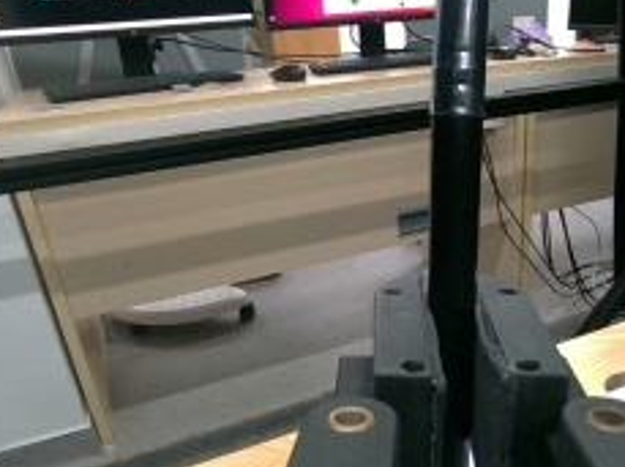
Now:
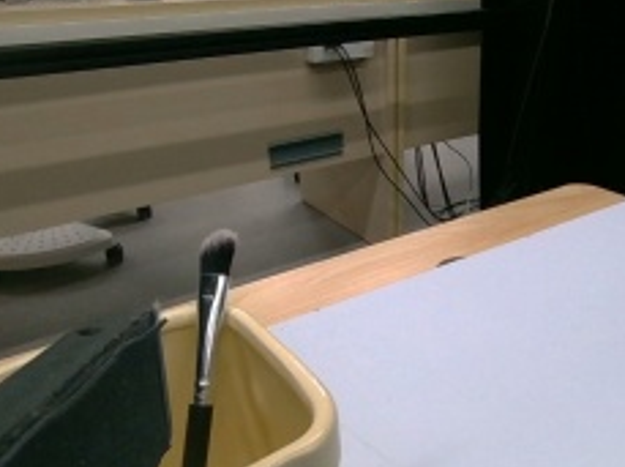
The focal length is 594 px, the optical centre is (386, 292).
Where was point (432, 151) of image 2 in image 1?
[559, 216]
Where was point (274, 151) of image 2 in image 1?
[402, 219]
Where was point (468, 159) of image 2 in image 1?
[596, 223]
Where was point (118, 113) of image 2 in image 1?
[263, 187]
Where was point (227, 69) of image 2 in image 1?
[363, 144]
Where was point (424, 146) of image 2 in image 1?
[551, 211]
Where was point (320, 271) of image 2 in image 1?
hidden
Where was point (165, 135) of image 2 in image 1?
[303, 206]
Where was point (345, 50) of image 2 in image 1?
hidden
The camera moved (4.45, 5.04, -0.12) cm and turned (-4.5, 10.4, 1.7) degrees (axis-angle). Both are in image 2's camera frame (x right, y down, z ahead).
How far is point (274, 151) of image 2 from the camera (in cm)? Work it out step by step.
Same point in image 1: (402, 219)
Lens distortion: small
With the camera's turn undone = (402, 219) rotated by (4.5, -10.4, -1.7) degrees = (290, 171)
Shift in y = 171 − 151 = 20 px
Pixels from centre = 171 − 292 = -121 px
Depth = (focal length × move down − pixels from centre × move ahead) / shift = (594 × 5.04 − (-121) × (-0.12)) / 20 = (2993.76 − 14.52) / 20 = 2979.24 / 20 = 149.0 cm
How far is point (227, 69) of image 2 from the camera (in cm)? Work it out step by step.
Same point in image 1: (363, 144)
Lens distortion: small
With the camera's turn undone = (363, 144) rotated by (4.5, -10.4, -1.7) degrees = (246, 91)
Shift in y = 91 − 69 = 22 px
Pixels from centre = 91 − 292 = -201 px
Depth = (focal length × move down − pixels from centre × move ahead) / shift = (594 × 5.04 − (-201) × (-0.12)) / 22 = (2993.76 − 24.12) / 22 = 2969.64 / 22 = 135.0 cm
